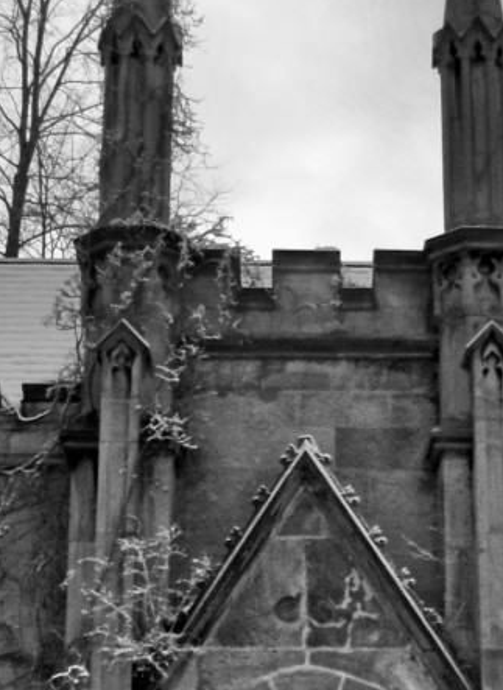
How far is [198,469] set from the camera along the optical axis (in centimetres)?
1277

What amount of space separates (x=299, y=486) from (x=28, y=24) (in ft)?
52.7

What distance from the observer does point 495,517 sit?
12120 mm

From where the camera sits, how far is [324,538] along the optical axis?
1221 cm

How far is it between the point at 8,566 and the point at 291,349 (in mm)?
2599

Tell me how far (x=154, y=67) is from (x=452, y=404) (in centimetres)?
342

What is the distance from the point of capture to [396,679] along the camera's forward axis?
11.9 m

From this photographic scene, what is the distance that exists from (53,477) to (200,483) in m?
1.16

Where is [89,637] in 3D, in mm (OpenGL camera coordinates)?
(-1094, -1975, -11977)

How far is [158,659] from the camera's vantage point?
11.9m

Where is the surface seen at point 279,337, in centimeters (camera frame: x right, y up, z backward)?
(21, 6, -1305)

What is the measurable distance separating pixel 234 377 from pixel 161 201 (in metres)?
1.40

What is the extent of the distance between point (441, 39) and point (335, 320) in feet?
7.80

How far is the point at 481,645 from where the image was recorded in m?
11.8

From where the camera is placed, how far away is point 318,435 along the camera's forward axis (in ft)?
42.2

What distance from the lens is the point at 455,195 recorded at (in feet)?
43.3

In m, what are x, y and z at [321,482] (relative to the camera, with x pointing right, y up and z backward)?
(0.48, -0.95, -12.28)

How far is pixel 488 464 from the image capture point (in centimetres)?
1228
